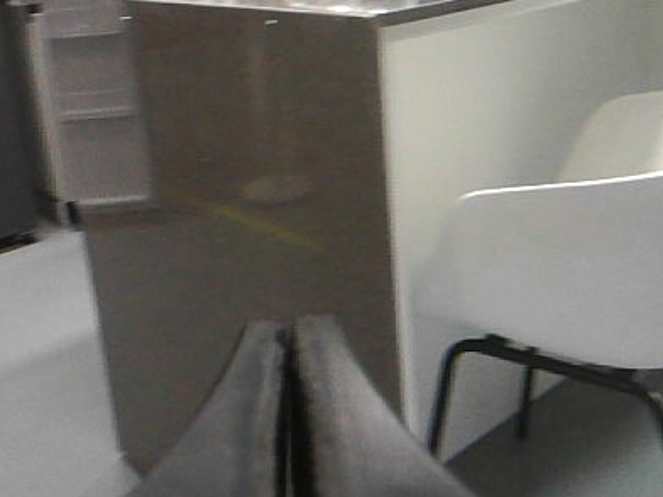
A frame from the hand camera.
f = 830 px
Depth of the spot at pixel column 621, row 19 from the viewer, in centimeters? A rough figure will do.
138 cm
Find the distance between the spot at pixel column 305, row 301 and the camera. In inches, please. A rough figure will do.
43 in
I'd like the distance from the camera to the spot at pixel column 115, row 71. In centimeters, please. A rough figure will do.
122 cm
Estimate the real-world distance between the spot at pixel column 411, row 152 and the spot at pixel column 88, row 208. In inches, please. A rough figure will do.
27 in
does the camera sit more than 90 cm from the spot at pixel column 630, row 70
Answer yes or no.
yes
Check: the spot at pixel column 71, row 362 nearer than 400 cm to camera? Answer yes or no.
yes
